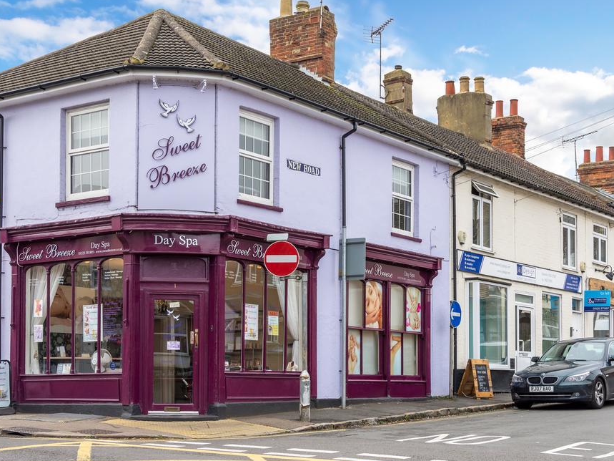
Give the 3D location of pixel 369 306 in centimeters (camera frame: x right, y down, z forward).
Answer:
(141, 173, 2057)

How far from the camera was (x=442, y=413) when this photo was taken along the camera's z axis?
1895cm

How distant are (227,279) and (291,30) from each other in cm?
1158

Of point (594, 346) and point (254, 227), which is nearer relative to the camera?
point (254, 227)

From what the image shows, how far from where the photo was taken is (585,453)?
11.6m

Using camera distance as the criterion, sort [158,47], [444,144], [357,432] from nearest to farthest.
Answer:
[357,432]
[158,47]
[444,144]

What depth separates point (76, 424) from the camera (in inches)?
582

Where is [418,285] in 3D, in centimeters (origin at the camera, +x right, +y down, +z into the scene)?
(271, 134, 2201)

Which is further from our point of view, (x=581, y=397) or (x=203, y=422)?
(x=581, y=397)

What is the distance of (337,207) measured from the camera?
19.4 m

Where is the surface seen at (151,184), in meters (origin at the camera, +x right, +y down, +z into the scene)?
(-2.76, -0.82, 16.07)

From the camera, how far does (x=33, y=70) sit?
19.5m

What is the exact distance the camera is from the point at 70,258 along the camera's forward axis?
55.3ft

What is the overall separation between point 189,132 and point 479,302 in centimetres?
1140

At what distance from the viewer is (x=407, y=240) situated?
21.7 meters

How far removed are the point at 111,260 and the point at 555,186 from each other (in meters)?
18.3

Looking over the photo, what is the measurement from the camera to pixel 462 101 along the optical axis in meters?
33.8

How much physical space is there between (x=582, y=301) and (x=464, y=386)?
8.93 metres

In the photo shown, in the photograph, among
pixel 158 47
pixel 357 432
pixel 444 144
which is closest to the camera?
pixel 357 432

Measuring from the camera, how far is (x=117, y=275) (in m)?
16.3

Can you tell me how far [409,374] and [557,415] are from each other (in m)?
4.85

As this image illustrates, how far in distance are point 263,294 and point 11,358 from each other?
16.4ft

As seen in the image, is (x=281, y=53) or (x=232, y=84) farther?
(x=281, y=53)
